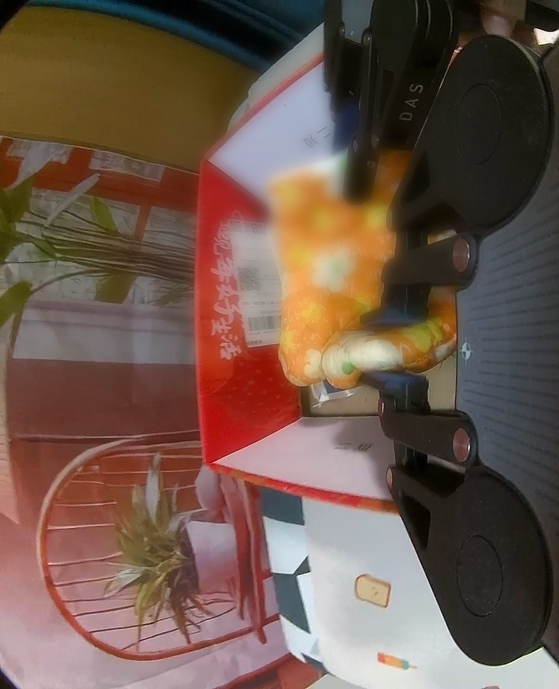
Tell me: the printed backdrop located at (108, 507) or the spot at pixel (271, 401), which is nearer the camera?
the spot at pixel (271, 401)

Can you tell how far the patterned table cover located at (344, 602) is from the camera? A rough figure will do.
around 0.28 m

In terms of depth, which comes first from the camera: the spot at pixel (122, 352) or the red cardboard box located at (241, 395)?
the red cardboard box located at (241, 395)

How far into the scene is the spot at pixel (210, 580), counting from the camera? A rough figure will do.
around 0.42 m

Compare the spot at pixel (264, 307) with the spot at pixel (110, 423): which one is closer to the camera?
the spot at pixel (264, 307)

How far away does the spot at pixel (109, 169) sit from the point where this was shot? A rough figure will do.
around 0.43 m

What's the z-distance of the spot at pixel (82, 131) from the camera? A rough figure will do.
around 0.38 m

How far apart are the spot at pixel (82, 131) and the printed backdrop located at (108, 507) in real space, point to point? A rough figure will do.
around 0.62 m

